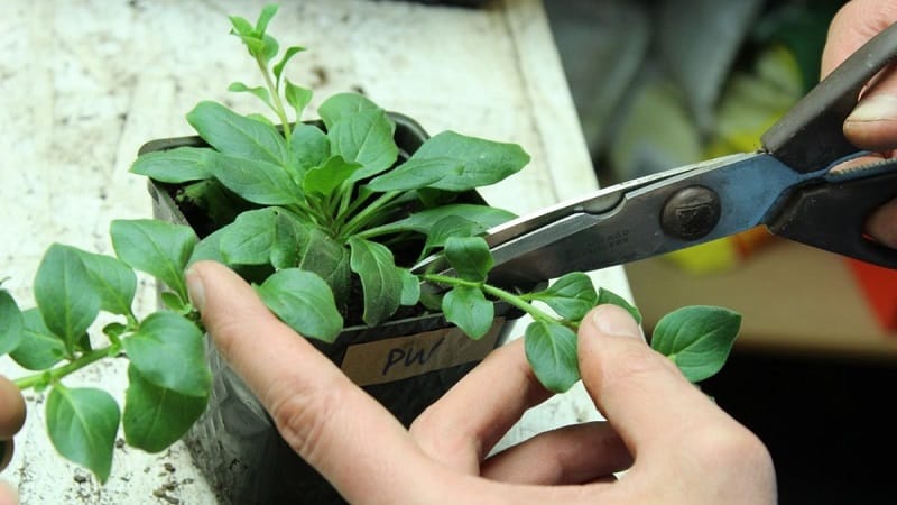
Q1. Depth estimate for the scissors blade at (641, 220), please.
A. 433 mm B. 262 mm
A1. A. 433 mm

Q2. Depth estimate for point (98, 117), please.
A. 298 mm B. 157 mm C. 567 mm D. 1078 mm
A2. C. 567 mm

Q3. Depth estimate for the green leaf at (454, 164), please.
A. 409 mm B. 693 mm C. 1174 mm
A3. A. 409 mm

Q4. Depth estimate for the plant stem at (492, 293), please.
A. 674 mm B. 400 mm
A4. B. 400 mm

